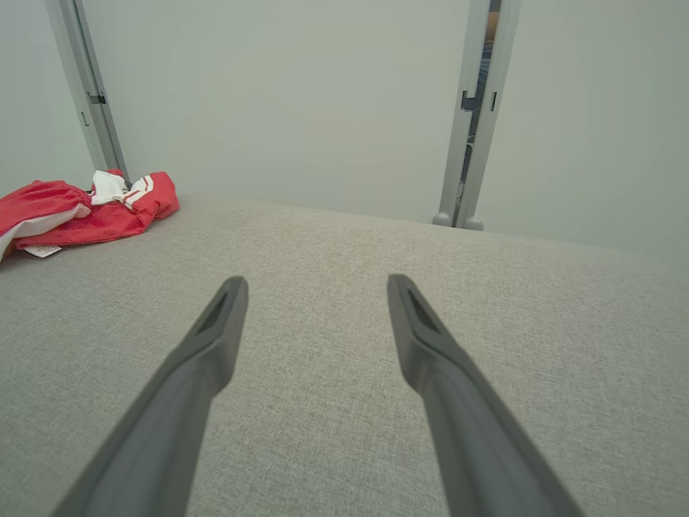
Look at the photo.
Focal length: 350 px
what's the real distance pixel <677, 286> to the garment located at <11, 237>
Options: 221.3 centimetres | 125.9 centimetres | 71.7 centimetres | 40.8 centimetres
71.7 centimetres
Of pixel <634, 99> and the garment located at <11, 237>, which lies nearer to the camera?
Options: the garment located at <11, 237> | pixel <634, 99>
the garment located at <11, 237>
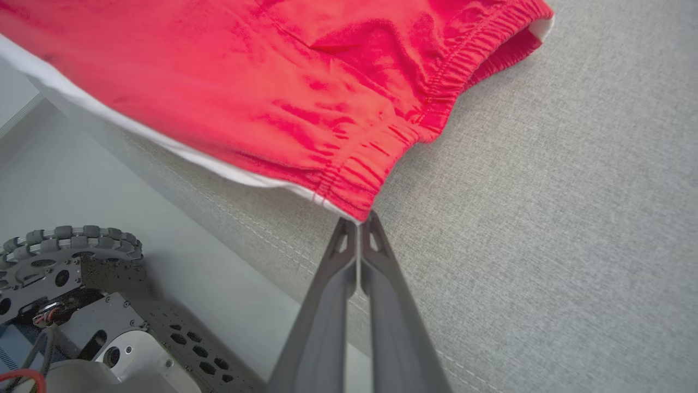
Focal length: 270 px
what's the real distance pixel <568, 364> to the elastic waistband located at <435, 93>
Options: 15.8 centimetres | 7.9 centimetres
15.8 centimetres
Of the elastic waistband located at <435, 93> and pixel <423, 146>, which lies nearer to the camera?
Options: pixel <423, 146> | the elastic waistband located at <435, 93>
the elastic waistband located at <435, 93>
